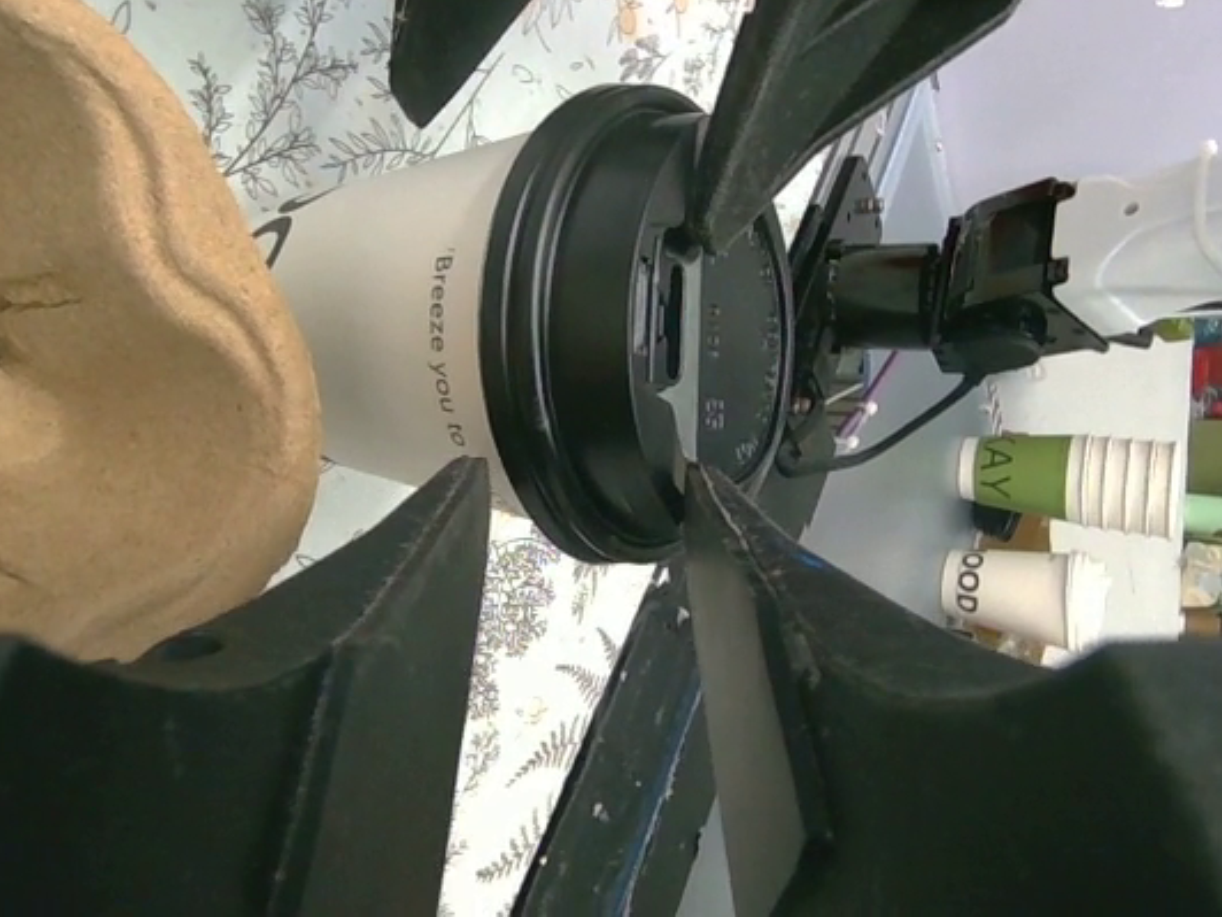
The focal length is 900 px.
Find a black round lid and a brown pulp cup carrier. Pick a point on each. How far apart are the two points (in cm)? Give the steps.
Black round lid: pixel (635, 348), depth ≈ 14.3 cm
Brown pulp cup carrier: pixel (97, 410), depth ≈ 14.7 cm
Gap across the image ≈ 8.9 cm
Depth gap = 14.7 - 14.3 = 0.4 cm
Straight-line distance = √(gap across the image² + depth gap²) = √(8.9² + 0.4²) = 8.9 cm
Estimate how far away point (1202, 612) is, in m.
2.334
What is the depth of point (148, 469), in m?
0.141
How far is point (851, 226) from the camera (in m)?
0.560
